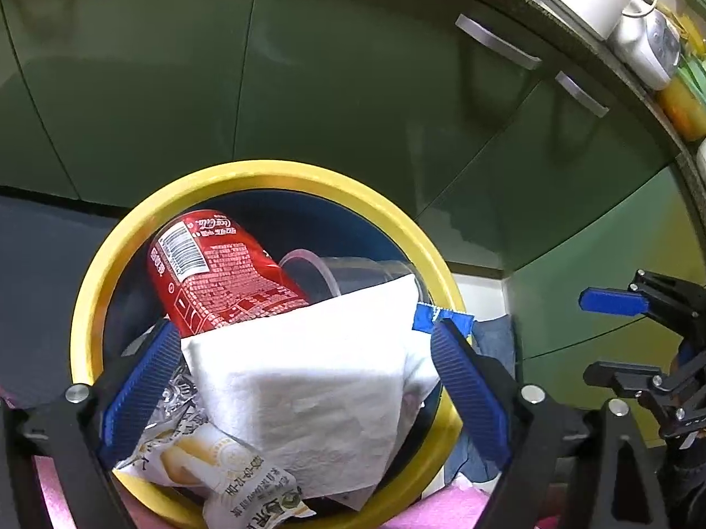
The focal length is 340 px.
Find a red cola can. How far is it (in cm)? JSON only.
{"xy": [219, 280], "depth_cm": 16.7}
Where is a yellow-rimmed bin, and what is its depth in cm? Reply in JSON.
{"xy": [91, 291], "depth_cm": 15.4}
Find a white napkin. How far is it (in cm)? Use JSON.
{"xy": [308, 386], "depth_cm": 13.6}
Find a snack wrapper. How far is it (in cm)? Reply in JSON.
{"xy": [225, 486], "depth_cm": 10.5}
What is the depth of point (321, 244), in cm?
25.8
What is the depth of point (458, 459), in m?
0.73
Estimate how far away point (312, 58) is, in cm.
40.5
